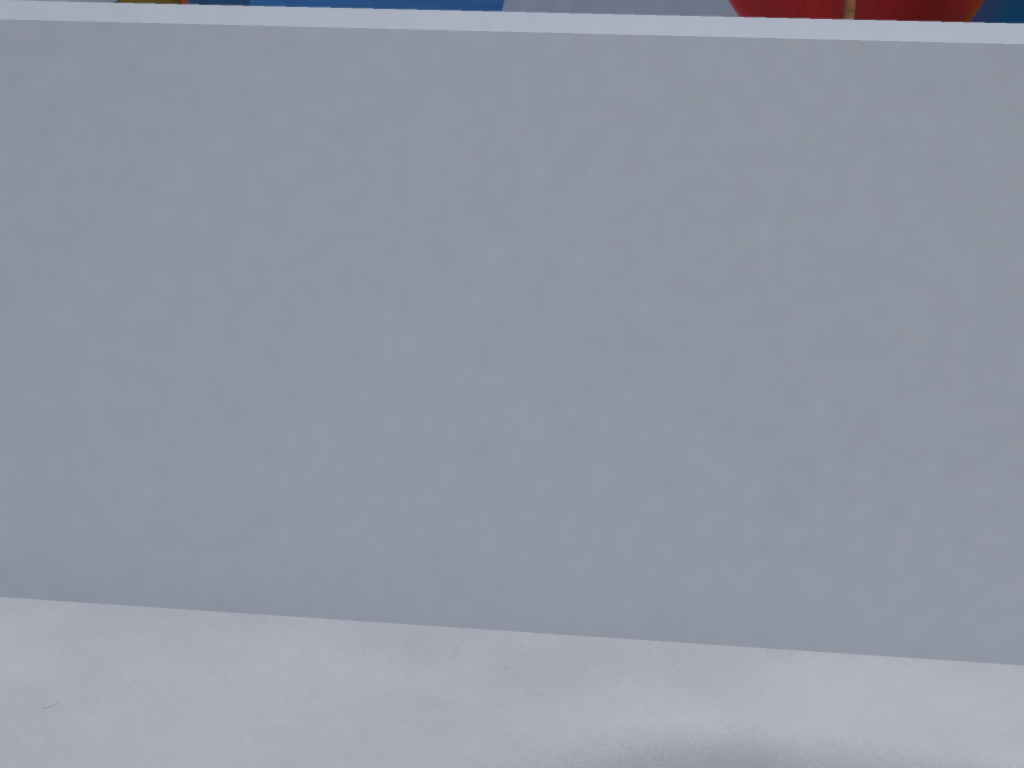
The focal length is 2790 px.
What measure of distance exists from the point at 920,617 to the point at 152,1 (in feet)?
1.037

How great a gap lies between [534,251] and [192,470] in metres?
0.084

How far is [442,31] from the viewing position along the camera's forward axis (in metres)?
0.501

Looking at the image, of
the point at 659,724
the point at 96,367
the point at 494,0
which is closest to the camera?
the point at 659,724

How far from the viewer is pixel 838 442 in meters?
0.515

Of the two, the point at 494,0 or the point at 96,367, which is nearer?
the point at 96,367

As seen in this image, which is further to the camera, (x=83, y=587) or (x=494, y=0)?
(x=494, y=0)

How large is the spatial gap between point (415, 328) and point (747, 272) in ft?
0.210

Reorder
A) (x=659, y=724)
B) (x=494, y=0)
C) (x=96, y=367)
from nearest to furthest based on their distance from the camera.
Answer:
1. (x=659, y=724)
2. (x=96, y=367)
3. (x=494, y=0)

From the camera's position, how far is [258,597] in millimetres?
553

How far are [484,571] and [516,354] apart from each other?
0.046 meters

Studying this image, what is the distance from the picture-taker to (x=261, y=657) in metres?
0.537

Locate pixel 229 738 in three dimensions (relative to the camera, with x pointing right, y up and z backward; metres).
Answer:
(-0.051, -0.064, -0.508)

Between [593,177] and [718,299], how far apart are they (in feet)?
0.105

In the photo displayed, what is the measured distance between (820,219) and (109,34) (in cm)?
13.5

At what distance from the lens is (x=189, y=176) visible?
0.521m

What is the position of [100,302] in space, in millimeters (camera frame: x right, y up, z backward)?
(-79, 16, -535)

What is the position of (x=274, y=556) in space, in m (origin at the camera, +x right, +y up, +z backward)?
(-0.047, -0.034, -0.548)

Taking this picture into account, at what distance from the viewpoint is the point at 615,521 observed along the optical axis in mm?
531

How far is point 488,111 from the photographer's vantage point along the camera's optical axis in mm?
505

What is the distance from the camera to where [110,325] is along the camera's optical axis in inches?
21.12

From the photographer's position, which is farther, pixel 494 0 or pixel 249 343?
pixel 494 0

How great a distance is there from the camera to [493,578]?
0.540m
